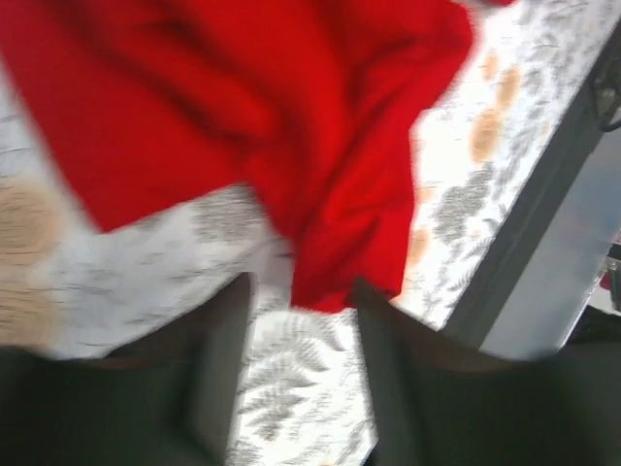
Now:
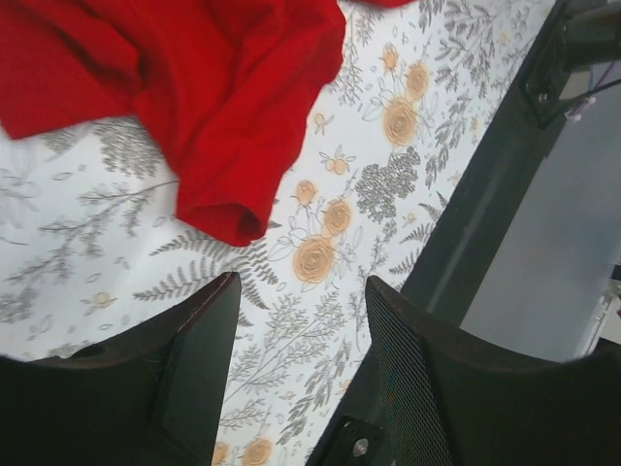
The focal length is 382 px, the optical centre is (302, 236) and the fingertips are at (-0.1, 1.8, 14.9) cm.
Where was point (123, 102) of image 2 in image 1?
[234, 164]
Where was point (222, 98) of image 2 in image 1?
[346, 149]
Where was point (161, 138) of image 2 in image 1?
[273, 205]
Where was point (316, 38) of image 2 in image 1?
[447, 69]
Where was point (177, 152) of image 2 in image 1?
[294, 223]
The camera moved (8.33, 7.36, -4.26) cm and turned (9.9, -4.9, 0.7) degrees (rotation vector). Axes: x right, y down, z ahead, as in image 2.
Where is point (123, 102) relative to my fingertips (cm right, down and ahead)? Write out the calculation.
In image 1: (234, 164)
Lens distortion: small
With the camera's turn undone = (234, 164) rotated by (-9.9, 4.9, -0.7) degrees = (268, 232)
Parallax in x = 268 - 123 = 145 px
Pixels from centre = 268 - 302 = -34 px
Depth = (focal length · move right - pixels from centre · move ahead) / parallax = (382 · 8.33 - (-34) · (-4.26)) / 145 = (3182.06 - 144.84) / 145 = 3037.22 / 145 = 20.9 cm
Right of the camera ≈ -10.0 cm
Down from the camera ≈ -7.5 cm
Offset = (right, down, depth) - fingertips = (-10.0, -7.5, 20.9) - (-0.1, 1.8, 14.9) = (-9.9, -9.3, 6.0) cm
If I closed now, would that point be between the fingertips? no
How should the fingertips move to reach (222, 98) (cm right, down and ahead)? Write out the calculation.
In image 1: (346, 149)
Lens distortion: small
With the camera's turn undone = (346, 149) rotated by (-9.9, 4.9, -0.7) degrees = (377, 215)
Parallax in x = 377 - 222 = 155 px
Pixels from centre = 377 - 302 = 75 px
Depth = (focal length · move right - pixels from centre · move ahead) / parallax = (382 · 8.33 - 75 · (-4.26)) / 155 = (3182.06 - (-319.5)) / 155 = 3501.56 / 155 = 22.6 cm
Right of the camera = (x - centre x) · depth / focal length = (222 - 302) · 22.6 / 382 = -4.7 cm
Down from the camera = (y - centre y) · depth / focal length = (98 - 236) · 22.6 / 382 = -8.2 cm
Offset = (right, down, depth) - fingertips = (-4.7, -8.2, 22.6) - (-0.1, 1.8, 14.9) = (-4.6, -10.0, 7.7) cm
If I closed now, would that point be between the fingertips? no
